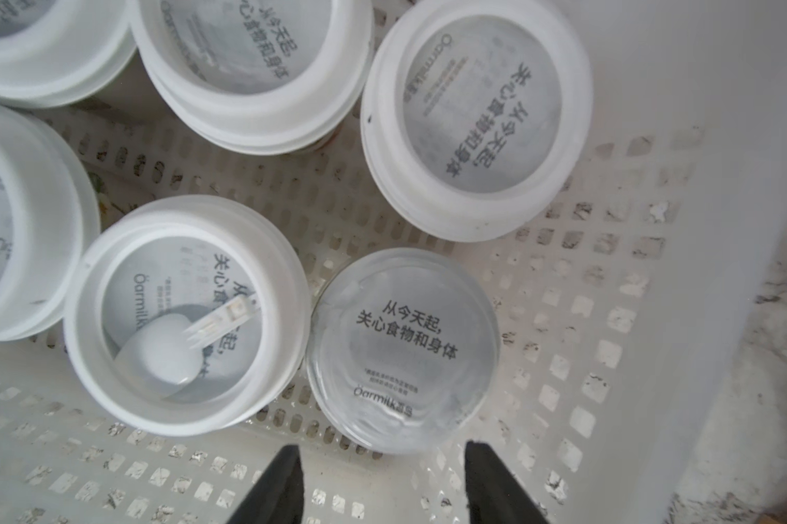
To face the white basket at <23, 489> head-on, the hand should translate 0.138 metres to the left and 0.043 metres down.
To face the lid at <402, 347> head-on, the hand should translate 0.009 metres to the right and 0.006 metres up.
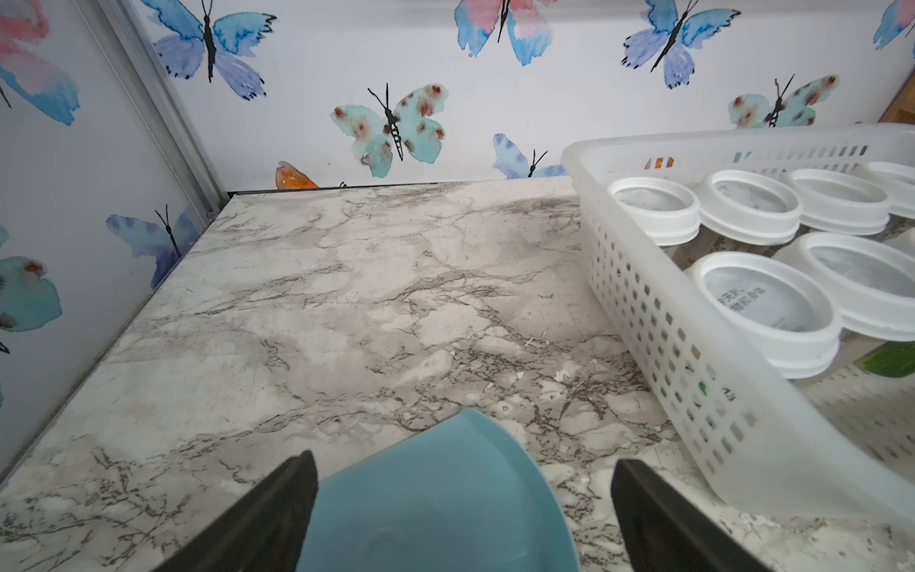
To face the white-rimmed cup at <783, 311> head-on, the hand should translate 0.154 metres to the right and 0.011 metres up.
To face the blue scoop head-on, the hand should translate 0.008 metres to the left and 0.084 metres down.
